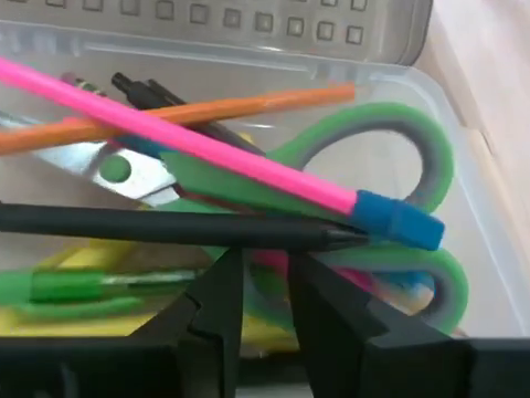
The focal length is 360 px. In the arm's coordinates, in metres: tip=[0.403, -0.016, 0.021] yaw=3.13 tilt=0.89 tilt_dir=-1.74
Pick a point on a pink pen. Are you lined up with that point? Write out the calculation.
Pink pen: at (176, 139)
Spot straight below the gripper: (266, 263)
Error right in the picture ≈ -0.031 m
Error up in the picture ≈ 0.034 m
Picture right, in the arm's axes = (cos(yaw), sin(yaw)) = (cos(3.13), sin(3.13)) = (-1.000, 0.012)
Picture up, in the arm's axes = (-sin(yaw), cos(yaw)) = (-0.012, -1.000)
Move = error right * picture right + error up * picture up = -0.031 * (-1.000, 0.012) + 0.034 * (-0.012, -1.000) = (0.031, -0.034) m
New position = tip + move = (0.403, -0.016) + (0.031, -0.034) = (0.434, -0.050) m
Length of the move = sqrt(0.031^2 + (-0.034)^2) = 0.046 m
Lined up (within 0.02 m)? 0.046 >= 0.02, so no
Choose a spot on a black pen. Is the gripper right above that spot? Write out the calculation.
Black pen: at (142, 221)
Spot straight below the gripper: (266, 263)
Error right in the picture ≈ -0.038 m
Error up in the picture ≈ 0.010 m
Picture right, in the arm's axes = (cos(yaw), sin(yaw)) = (cos(3.13), sin(3.13)) = (-1.000, 0.012)
Picture up, in the arm's axes = (-sin(yaw), cos(yaw)) = (-0.012, -1.000)
Move = error right * picture right + error up * picture up = -0.038 * (-1.000, 0.012) + 0.010 * (-0.012, -1.000) = (0.038, -0.010) m
New position = tip + move = (0.403, -0.016) + (0.038, -0.010) = (0.441, -0.026) m
Length of the move = sqrt(0.038^2 + (-0.010)^2) = 0.039 m
Lined up (within 0.02 m)? 0.039 >= 0.02, so no
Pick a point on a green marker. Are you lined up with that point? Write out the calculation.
Green marker: at (54, 289)
Spot straight below the gripper: (266, 263)
Error right in the picture ≈ -0.064 m
Error up in the picture ≈ -0.007 m
Picture right, in the arm's axes = (cos(yaw), sin(yaw)) = (cos(3.13), sin(3.13)) = (-1.000, 0.012)
Picture up, in the arm's axes = (-sin(yaw), cos(yaw)) = (-0.012, -1.000)
Move = error right * picture right + error up * picture up = -0.064 * (-1.000, 0.012) + (-0.007) * (-0.012, -1.000) = (0.064, 0.006) m
New position = tip + move = (0.403, -0.016) + (0.064, 0.006) = (0.467, -0.010) m
Length of the move = sqrt(0.064^2 + 0.006^2) = 0.064 m
Lined up (within 0.02 m)? 0.064 >= 0.02, so no
